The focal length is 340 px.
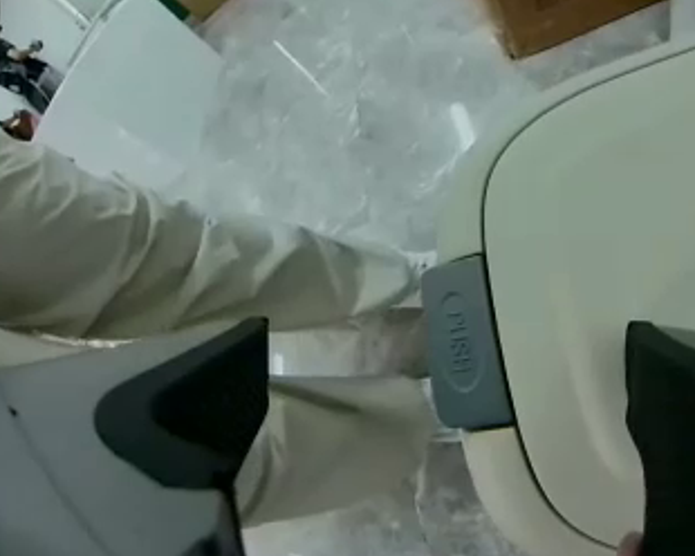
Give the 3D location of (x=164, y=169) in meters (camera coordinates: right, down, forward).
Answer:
(-0.718, -0.369, 1.246)

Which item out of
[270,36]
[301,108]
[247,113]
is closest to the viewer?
[301,108]

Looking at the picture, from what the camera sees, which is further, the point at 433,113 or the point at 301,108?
the point at 301,108

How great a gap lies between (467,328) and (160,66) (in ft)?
5.204

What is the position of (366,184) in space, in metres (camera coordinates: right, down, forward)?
(0.037, -0.197, 0.719)

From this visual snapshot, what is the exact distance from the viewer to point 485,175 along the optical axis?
0.138 meters

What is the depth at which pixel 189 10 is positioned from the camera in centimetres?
203.0

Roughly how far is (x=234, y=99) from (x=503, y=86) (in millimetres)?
1089

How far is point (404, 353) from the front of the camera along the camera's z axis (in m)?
0.545

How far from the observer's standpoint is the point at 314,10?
44.23 inches

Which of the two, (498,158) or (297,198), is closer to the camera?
(498,158)

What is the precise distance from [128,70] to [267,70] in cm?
54.0

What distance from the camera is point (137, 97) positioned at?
1.100 metres

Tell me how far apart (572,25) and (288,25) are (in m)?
1.211

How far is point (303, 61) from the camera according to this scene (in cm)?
102.4

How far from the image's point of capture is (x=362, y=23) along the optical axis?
897 mm

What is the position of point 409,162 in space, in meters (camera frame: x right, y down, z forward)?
(0.122, -0.234, 0.663)

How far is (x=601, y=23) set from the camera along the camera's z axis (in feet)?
1.370

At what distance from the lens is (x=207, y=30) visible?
1942mm

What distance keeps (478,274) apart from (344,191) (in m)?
0.655

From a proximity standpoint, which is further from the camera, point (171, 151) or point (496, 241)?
point (171, 151)

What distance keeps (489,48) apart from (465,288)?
72.8 cm

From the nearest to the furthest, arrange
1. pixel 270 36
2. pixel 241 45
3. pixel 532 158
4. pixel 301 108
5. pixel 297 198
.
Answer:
pixel 532 158, pixel 297 198, pixel 301 108, pixel 270 36, pixel 241 45
